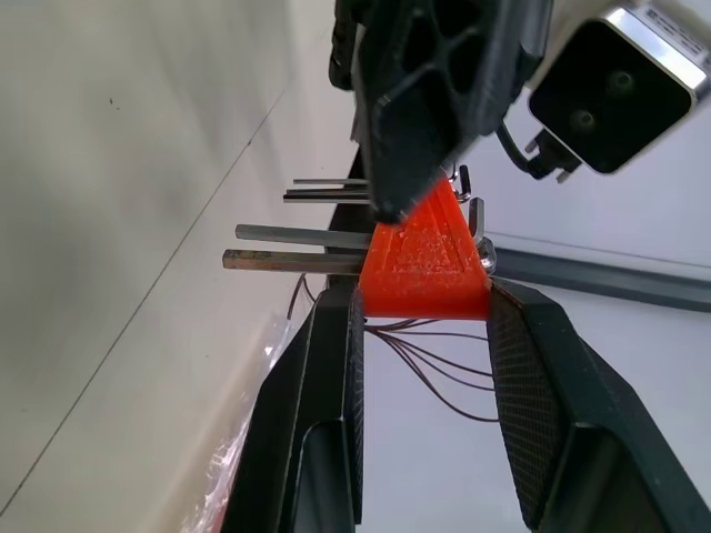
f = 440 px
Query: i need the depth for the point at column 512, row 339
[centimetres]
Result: 7.7 centimeters.
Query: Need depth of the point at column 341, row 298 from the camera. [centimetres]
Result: Roughly 8.3 centimeters.
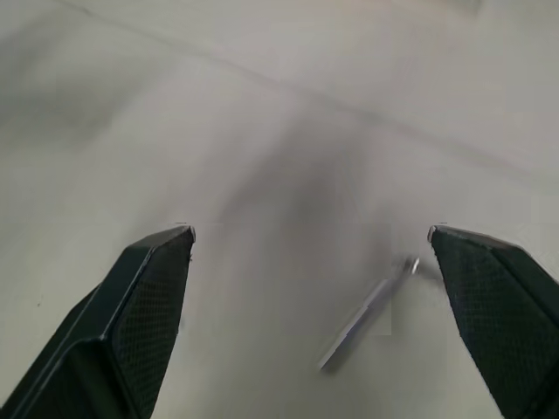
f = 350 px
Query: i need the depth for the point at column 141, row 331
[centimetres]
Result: 6.6 centimeters.
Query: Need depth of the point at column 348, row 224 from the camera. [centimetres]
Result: Roughly 17.8 centimeters.
